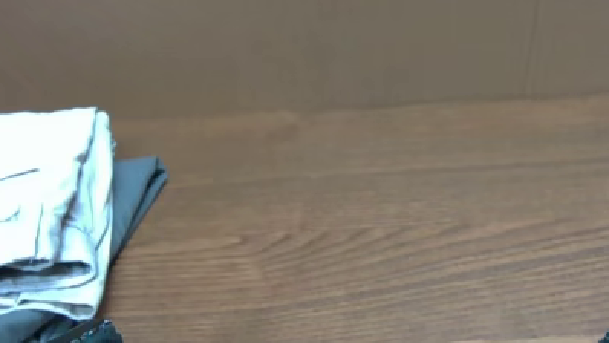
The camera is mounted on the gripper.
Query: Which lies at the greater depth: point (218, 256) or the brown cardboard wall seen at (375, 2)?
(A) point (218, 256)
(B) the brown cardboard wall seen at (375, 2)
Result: (B)
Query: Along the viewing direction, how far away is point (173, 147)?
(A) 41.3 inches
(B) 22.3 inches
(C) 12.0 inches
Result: (B)
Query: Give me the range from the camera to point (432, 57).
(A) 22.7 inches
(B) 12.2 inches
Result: (A)
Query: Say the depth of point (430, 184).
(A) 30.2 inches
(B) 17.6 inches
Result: (B)
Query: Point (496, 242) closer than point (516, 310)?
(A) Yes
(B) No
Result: (B)
